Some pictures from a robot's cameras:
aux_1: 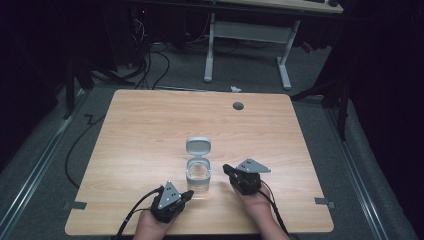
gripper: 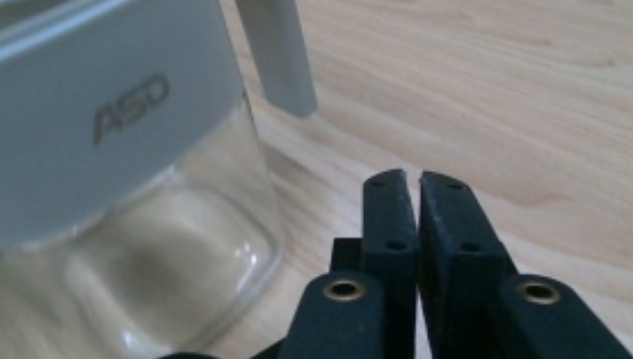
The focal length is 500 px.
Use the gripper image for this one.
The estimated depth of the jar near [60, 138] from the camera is 9.2 centimeters.
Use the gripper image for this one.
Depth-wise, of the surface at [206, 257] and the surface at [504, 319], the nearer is the surface at [504, 319].
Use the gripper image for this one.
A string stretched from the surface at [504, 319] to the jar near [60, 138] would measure 8.0 centimeters.
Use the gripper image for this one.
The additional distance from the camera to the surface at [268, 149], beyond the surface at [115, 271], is 3.7 centimeters.
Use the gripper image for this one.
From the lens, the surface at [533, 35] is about 25.3 centimeters away.
